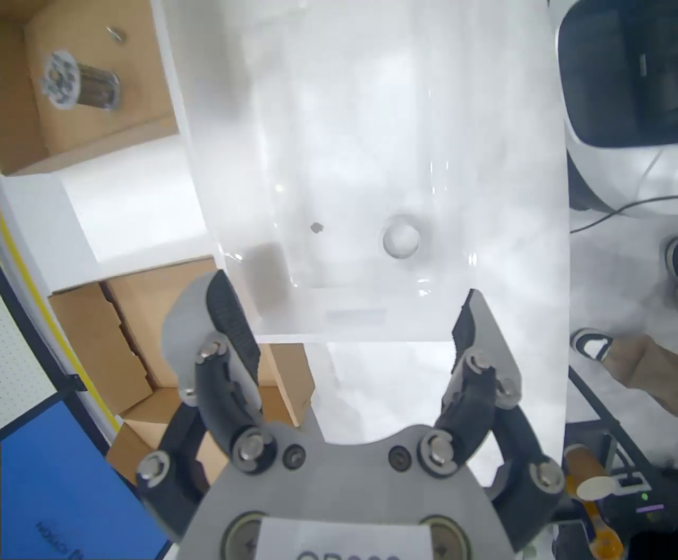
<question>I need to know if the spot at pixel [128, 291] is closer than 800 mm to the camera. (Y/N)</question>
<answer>Y.</answer>
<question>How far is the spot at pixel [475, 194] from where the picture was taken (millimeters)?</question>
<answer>233 mm.</answer>
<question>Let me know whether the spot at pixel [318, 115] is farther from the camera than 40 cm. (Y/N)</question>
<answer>N.</answer>
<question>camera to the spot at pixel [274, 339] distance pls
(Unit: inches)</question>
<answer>8.6 in.</answer>
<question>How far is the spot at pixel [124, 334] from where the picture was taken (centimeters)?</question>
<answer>37.7 cm.</answer>
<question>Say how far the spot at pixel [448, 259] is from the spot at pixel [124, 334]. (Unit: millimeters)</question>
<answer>467 mm.</answer>
